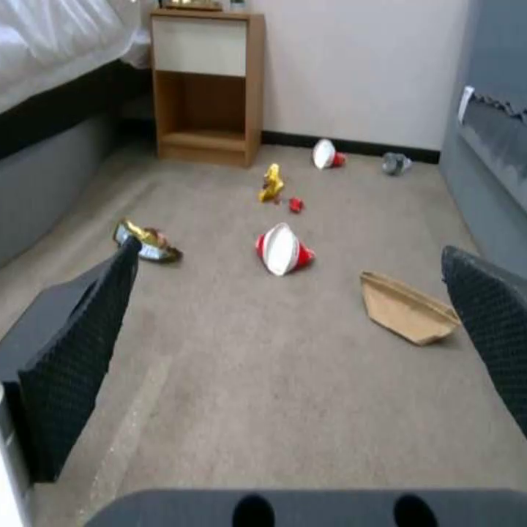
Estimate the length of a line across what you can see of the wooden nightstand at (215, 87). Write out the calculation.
Physical size ~ 43.3 cm
Edges: (154, 86), (262, 89)
Size in the image = sqrt((262 - 154)**2 + (89 - 86)**2) = 108 px
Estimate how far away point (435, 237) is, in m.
1.071
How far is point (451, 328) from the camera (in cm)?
69.7
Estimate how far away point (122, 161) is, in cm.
141.9
